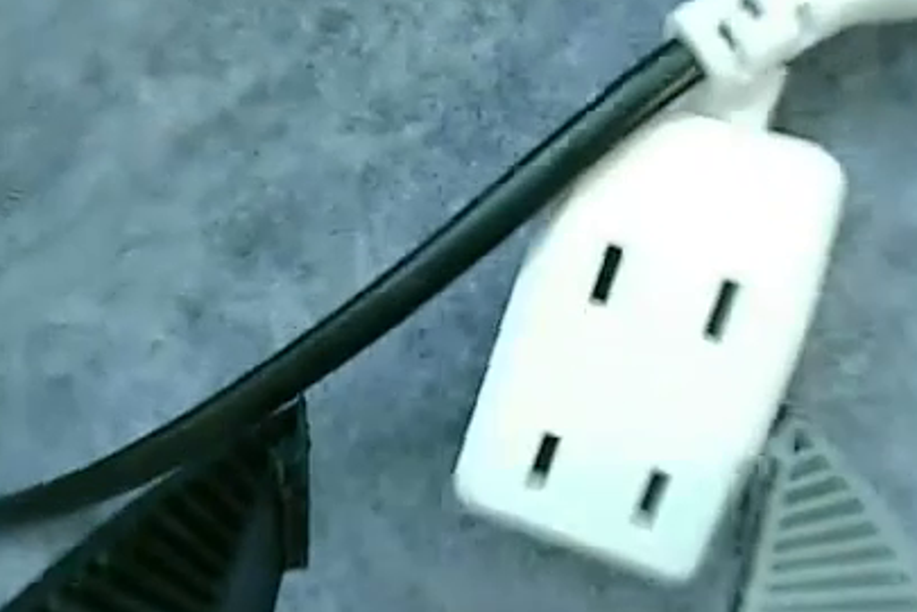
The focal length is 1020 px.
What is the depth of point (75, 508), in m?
0.15
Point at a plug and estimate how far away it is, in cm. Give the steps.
Location: (657, 313)
Endpoints: (574, 547), (727, 122)
Size in the image = sqrt((727 - 574)^2 + (547 - 122)^2) = 452 px
True size: about 4.8 cm
Distance = focal length * true size / size in the image = 1020 * 4.8 / 452 = 10.8 cm
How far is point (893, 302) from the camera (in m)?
0.12
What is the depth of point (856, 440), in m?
0.12
